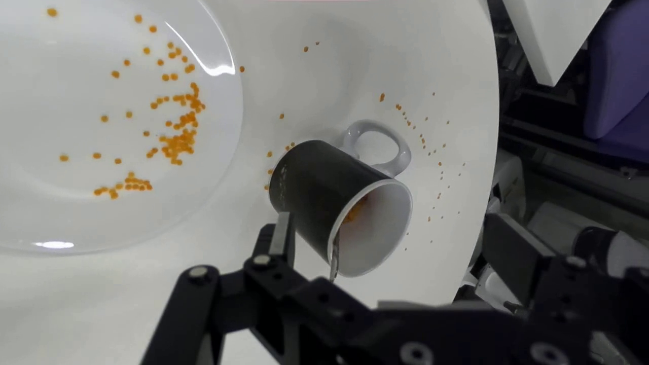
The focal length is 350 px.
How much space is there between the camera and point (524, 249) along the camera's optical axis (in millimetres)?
129

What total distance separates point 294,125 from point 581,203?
2.663 m

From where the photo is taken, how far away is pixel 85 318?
0.272 metres

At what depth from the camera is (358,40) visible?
1.019 feet

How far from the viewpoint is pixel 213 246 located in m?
0.313

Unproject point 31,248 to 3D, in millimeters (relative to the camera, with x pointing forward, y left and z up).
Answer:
(216, 179, -41)

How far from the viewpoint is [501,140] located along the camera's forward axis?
1913 millimetres

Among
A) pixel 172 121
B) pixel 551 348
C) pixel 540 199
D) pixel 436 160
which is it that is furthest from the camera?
pixel 540 199

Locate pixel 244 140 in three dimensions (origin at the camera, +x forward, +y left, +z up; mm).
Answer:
(287, 62, 35)

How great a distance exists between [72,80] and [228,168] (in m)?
0.121

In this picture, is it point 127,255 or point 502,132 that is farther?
point 502,132

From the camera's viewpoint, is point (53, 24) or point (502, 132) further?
point (502, 132)

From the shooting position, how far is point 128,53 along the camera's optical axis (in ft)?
0.695

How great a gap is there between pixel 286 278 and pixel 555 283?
7.9cm

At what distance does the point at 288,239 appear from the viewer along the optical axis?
133mm

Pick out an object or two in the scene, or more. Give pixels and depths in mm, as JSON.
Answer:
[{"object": "shiny plate", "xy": [168, 217], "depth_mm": 261}]

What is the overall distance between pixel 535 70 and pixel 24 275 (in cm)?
61.6

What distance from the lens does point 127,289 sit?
11.09 inches
